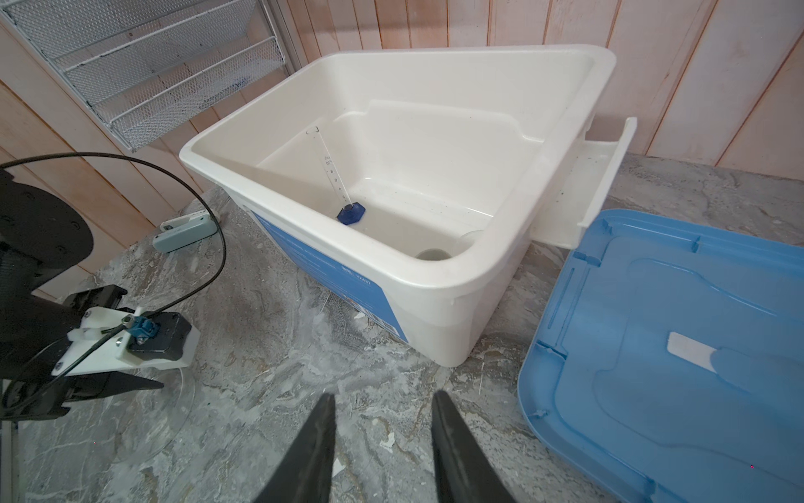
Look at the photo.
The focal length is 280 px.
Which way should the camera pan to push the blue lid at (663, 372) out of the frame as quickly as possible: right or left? left
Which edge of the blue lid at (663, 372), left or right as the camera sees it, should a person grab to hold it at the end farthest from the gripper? right
